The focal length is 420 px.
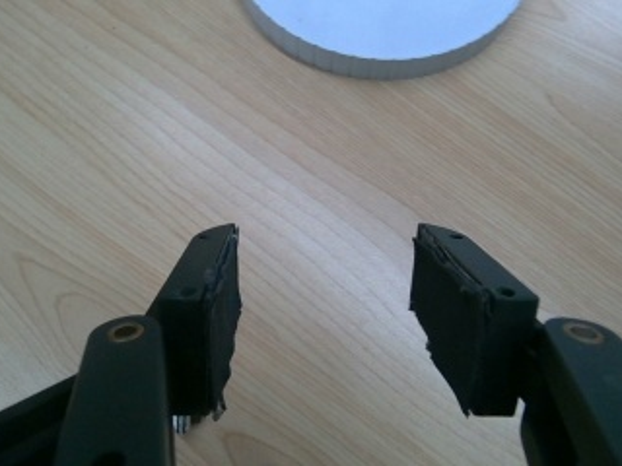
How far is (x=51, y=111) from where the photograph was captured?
0.22 m

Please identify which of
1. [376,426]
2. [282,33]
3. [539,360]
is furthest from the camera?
[282,33]

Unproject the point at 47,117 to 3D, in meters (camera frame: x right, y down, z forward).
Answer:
(-0.140, -0.061, 0.216)

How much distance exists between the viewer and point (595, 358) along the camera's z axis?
0.06m

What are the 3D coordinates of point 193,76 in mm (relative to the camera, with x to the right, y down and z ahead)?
(-63, -84, 224)

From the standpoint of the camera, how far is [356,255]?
0.654ft

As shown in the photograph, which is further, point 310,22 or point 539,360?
point 310,22

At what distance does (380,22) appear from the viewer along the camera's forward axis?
0.728 ft

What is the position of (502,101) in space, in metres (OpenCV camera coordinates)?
(0.099, -0.068, 0.224)

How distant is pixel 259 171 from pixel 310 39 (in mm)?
74

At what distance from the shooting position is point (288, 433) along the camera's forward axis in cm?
17.8

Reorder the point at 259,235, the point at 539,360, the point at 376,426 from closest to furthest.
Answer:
the point at 539,360
the point at 376,426
the point at 259,235

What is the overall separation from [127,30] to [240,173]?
111 millimetres

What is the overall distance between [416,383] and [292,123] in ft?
0.45

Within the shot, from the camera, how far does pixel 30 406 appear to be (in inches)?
2.34

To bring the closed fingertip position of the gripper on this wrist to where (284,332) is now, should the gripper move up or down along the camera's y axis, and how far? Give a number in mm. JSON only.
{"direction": "down", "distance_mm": 38}

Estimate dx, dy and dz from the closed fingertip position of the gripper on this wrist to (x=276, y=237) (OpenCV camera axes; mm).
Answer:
(-20, -4, 88)

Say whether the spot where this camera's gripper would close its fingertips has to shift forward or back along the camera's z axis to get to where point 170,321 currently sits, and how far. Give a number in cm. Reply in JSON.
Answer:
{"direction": "back", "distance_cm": 4.1}

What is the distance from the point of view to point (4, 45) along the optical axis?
8.98 inches

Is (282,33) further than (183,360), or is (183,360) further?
(282,33)

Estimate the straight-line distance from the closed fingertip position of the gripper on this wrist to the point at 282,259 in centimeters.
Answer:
8.7

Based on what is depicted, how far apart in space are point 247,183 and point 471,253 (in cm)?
14.0

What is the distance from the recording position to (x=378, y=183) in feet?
0.69

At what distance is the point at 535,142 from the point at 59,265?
24.2 centimetres

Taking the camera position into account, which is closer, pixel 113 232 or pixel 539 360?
pixel 539 360

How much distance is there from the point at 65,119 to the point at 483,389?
0.756ft

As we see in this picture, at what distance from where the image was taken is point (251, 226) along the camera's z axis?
20.2 centimetres
